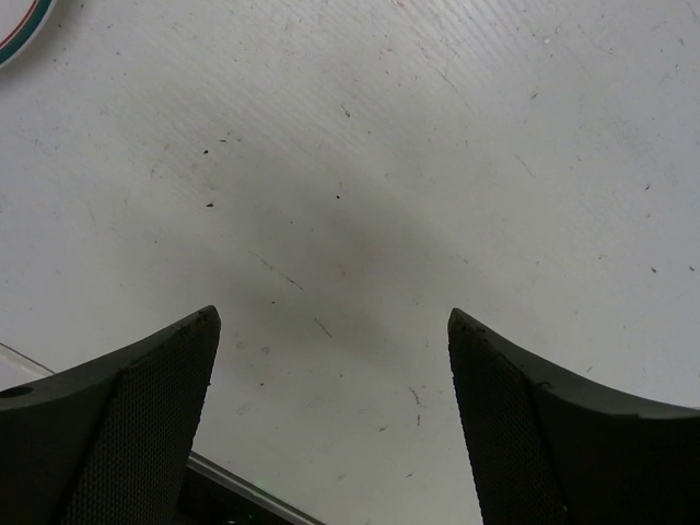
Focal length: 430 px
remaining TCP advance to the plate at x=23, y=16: 11.4 cm
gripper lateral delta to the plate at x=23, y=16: left by 13.3 cm
